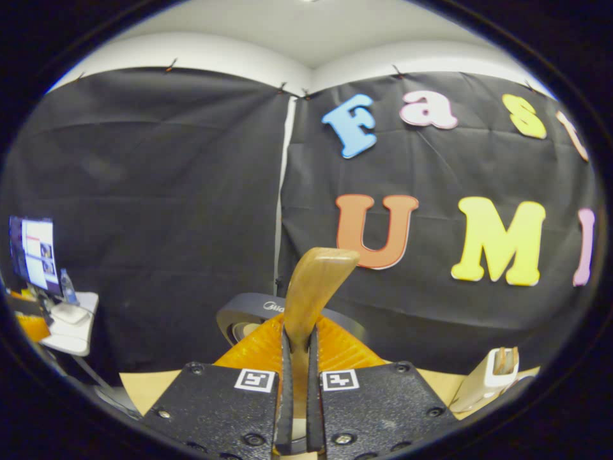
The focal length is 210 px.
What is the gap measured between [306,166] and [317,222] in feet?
0.97

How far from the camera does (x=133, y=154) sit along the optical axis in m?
0.69

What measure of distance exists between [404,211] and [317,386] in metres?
0.73

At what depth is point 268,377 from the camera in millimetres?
60

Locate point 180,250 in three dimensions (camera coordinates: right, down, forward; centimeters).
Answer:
(-70.3, 13.0, 99.3)

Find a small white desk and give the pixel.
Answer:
(70, 335)

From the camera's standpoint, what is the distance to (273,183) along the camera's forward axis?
3.160ft

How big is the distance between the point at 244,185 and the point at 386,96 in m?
0.89

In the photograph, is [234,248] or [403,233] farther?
[234,248]

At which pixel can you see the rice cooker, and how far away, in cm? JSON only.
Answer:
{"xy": [249, 313], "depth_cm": 21.7}

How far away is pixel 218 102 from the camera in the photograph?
3.245 feet

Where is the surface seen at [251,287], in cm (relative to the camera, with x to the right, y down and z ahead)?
(-27.2, 32.3, 96.3)

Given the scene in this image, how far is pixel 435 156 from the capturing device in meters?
0.62

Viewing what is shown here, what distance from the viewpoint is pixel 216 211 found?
1057mm

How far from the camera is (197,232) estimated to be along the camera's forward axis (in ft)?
3.52

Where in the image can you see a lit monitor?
[37,252]

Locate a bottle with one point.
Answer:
[68,284]

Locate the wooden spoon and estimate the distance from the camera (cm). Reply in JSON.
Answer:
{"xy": [311, 297], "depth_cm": 10.0}

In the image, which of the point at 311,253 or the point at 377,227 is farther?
the point at 377,227

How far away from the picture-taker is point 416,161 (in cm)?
66.9

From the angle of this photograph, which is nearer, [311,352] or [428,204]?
[311,352]

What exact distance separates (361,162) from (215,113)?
96.1cm
